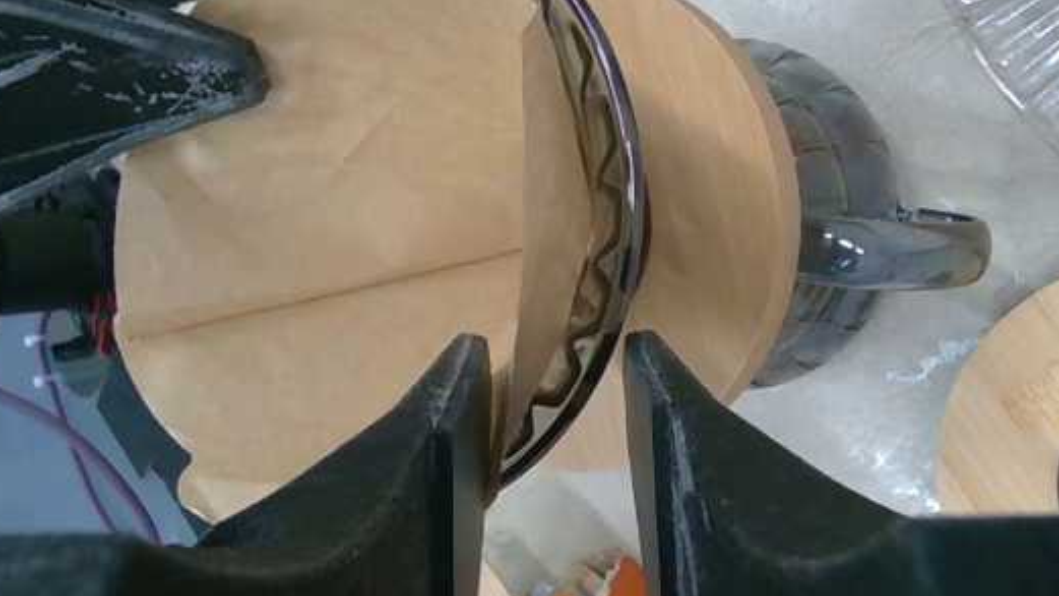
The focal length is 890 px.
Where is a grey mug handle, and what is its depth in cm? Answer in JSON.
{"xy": [913, 253], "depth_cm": 19.3}
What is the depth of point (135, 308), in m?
0.187
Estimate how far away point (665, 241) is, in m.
0.191
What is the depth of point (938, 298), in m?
0.258
